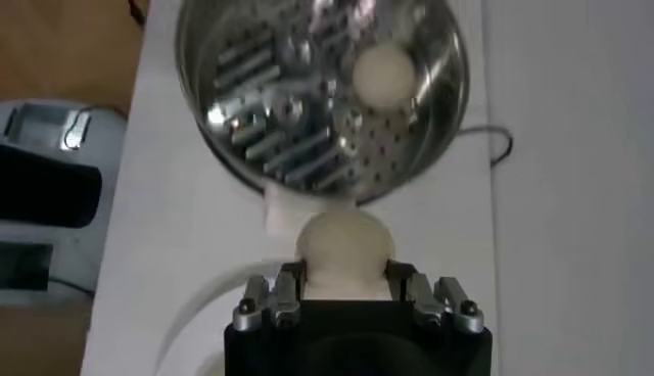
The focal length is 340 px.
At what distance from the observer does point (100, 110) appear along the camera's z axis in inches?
39.98

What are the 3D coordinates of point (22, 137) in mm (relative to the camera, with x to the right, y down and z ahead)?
(-915, -162, 1000)

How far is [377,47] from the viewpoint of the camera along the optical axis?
0.39 meters

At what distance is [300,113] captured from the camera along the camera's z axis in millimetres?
386

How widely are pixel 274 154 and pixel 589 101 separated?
2.035ft

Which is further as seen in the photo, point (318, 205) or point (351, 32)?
point (351, 32)

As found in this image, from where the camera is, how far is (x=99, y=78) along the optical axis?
123.7 centimetres

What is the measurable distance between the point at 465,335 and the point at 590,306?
55.4cm

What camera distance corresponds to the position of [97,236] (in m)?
0.92

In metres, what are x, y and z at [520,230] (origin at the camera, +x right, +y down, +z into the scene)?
(0.315, 0.064, 0.559)

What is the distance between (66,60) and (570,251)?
1.64 metres

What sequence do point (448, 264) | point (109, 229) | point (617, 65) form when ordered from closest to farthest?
point (109, 229)
point (448, 264)
point (617, 65)

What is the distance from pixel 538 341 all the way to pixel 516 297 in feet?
0.23

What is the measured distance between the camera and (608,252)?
0.57 m

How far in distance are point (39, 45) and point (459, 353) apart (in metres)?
1.68

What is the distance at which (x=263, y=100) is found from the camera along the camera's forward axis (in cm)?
38.1

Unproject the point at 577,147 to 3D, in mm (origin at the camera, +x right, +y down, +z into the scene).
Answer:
(449, -81, 611)

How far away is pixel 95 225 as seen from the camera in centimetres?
92.7

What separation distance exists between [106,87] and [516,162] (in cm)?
135.7

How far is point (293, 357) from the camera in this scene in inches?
5.13

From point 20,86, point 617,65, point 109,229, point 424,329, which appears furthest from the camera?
point 20,86

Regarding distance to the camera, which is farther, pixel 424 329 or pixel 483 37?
pixel 483 37

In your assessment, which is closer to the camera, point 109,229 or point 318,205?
point 318,205
